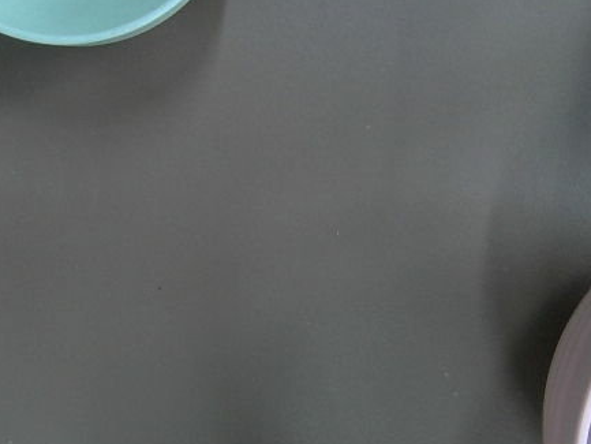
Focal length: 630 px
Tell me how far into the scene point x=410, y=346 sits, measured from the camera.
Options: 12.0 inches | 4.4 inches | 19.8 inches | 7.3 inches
12.0 inches
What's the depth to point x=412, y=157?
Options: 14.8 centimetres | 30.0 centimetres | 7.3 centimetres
30.0 centimetres
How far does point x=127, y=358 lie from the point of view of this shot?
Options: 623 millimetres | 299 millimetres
299 millimetres
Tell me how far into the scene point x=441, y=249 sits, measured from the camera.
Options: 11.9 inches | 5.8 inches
11.9 inches
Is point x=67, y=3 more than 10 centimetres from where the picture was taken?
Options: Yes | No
Yes
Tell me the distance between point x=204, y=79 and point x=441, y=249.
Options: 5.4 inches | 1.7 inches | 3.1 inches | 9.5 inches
5.4 inches
